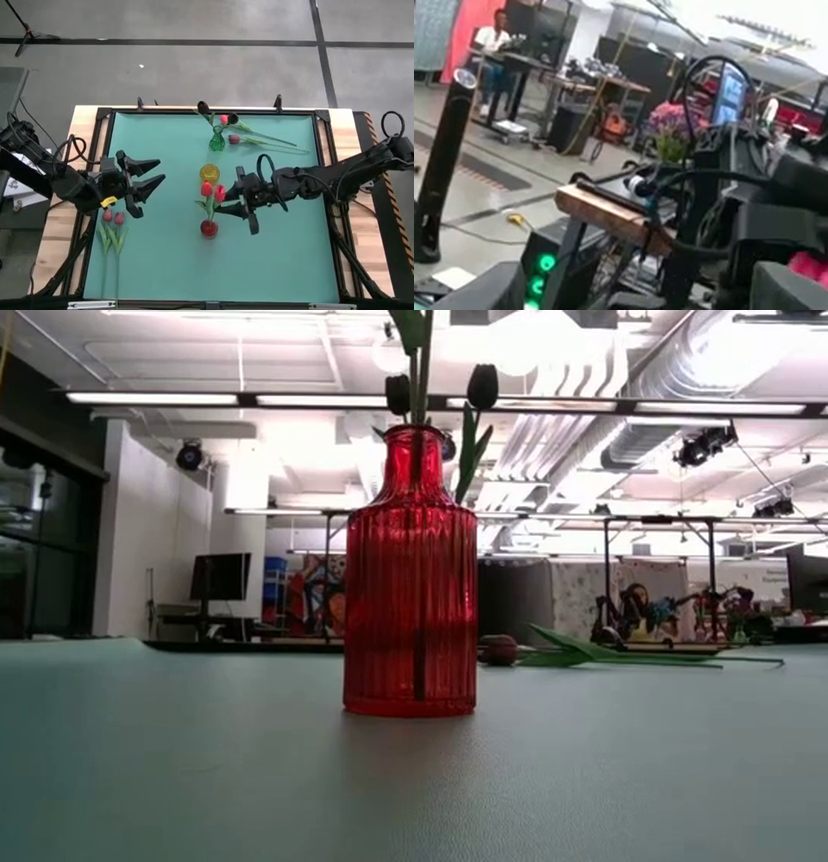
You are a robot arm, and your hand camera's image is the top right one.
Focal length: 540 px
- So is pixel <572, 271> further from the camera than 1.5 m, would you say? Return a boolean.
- True
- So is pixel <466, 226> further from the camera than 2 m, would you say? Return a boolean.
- True
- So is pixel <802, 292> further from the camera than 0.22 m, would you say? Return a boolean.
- False
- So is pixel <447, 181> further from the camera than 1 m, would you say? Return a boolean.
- True
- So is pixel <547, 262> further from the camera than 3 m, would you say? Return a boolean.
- False
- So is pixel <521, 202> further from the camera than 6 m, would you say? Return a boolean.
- False
